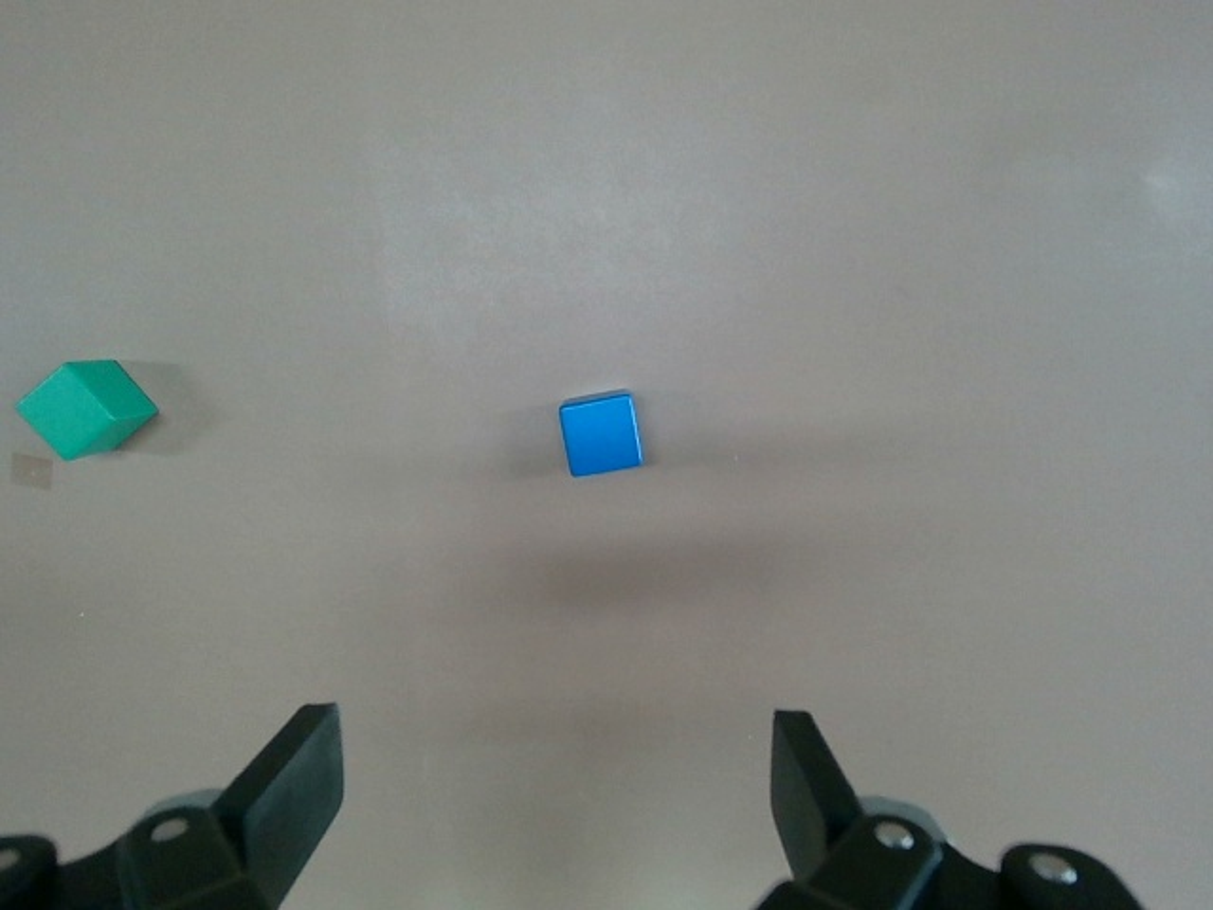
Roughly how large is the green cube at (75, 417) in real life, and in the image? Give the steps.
Physical size: about 6.8 cm
Edges: (47, 442), (126, 374)
Size in pixels = sqrt((126 - 47)^2 + (442 - 374)^2) = 104 px
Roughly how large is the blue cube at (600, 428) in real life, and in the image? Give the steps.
Physical size: about 5.1 cm
Edges: (594, 396), (608, 471)
Size in pixels = sqrt((608 - 594)^2 + (471 - 396)^2) = 76 px
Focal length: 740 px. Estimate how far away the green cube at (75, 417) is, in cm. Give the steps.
Distance from the camera = focal length * physical size / size in pixels = 740 * 6.8 / 104 = 48.4 cm
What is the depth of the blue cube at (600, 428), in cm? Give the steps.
Distance from the camera = focal length * physical size / size in pixels = 740 * 5.1 / 76 = 49.7 cm
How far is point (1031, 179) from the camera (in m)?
0.509
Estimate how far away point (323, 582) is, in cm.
56.2
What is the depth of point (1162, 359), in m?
0.532
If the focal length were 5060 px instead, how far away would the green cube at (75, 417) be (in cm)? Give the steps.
Distance from the camera = focal length * physical size / size in pixels = 5060 * 6.8 / 104 = 330.8 cm
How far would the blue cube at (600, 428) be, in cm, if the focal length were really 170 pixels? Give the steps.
Distance from the camera = focal length * physical size / size in pixels = 170 * 5.1 / 76 = 11.4 cm
